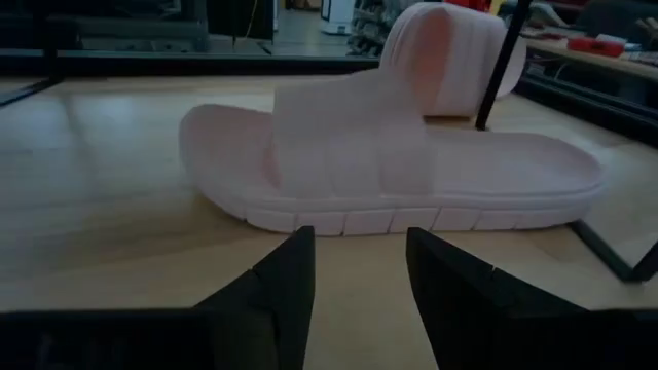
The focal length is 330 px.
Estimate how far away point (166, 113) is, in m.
0.277
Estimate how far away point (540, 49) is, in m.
1.526
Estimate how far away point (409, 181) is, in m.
0.161
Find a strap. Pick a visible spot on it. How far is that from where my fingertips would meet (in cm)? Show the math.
Where the fingertips would meet: pixel (362, 246), depth ≈ 11.0 cm
Strap: pixel (351, 137), depth ≈ 15.7 cm
Forward = object depth - fingertip depth = 15.7 - 11.0 = 4.7 cm
Right of the fingertips ≈ -0.1 cm
Down from the fingertips ≈ -4.3 cm
Straight-line distance = √(forward² + right² + down²) = √(4.7² + (-0.1)² + (-4.3)²) = 6.4 cm
